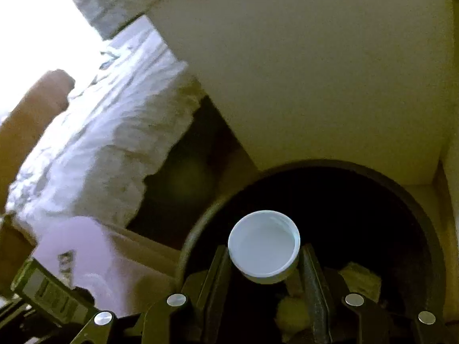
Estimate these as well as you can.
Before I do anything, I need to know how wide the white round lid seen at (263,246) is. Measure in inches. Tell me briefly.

The width across the white round lid seen at (263,246) works out to 1.4 inches.

